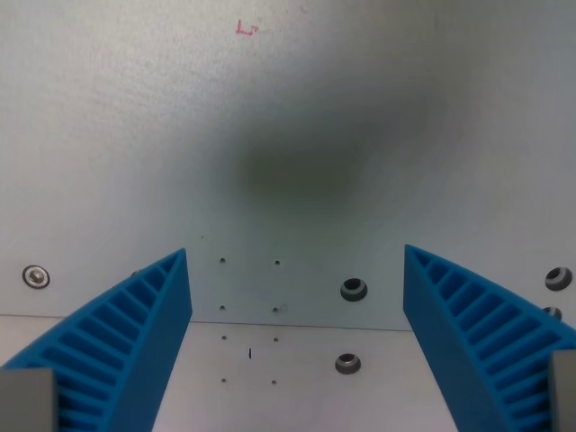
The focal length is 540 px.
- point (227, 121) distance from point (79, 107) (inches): 3
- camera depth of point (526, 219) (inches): 13
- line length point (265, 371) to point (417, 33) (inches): 9
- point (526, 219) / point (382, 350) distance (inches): 5
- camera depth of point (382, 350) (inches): 15
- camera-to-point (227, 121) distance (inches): 12
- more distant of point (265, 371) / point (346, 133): point (265, 371)
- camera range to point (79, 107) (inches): 12
